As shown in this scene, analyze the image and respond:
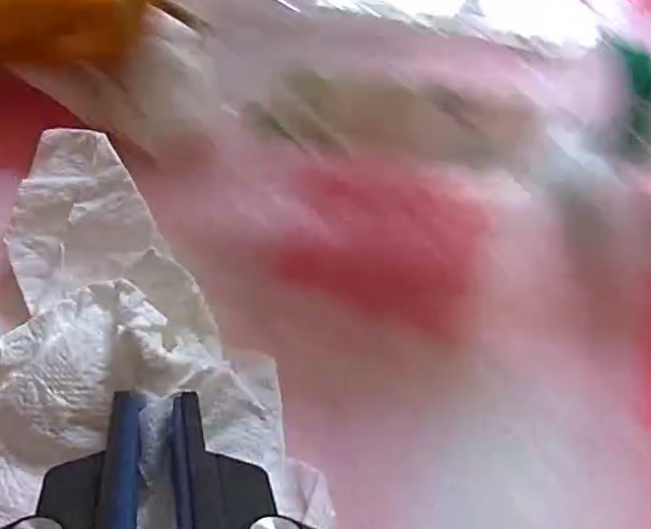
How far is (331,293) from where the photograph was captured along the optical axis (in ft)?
0.505

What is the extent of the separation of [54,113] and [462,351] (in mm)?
135

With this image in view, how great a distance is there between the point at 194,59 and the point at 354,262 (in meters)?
0.069

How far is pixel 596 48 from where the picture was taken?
14.5 centimetres

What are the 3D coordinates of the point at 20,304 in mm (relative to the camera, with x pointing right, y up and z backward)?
(-72, -10, -136)

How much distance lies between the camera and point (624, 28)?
25.9cm

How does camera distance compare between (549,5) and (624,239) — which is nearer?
(549,5)

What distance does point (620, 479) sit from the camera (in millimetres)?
138

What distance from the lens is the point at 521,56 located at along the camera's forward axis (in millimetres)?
141

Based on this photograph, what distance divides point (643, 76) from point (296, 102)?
0.332 feet

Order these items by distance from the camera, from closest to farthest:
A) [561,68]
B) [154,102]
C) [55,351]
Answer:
1. [55,351]
2. [561,68]
3. [154,102]

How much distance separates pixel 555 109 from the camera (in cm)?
15.0

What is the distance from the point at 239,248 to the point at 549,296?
8.6 cm

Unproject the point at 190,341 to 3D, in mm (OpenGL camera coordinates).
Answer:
(-30, -17, -136)

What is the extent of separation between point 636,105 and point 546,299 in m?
0.060

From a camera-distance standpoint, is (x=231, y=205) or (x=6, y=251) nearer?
(x=6, y=251)

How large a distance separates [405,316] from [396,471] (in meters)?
0.039

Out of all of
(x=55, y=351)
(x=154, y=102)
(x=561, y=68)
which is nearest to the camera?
(x=55, y=351)

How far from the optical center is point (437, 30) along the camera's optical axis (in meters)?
0.137

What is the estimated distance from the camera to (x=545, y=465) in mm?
137

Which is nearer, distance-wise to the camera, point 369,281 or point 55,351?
point 55,351

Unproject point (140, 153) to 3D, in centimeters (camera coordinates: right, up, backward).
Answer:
(-5.1, 3.2, -16.9)

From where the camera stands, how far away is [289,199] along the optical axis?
0.169 meters
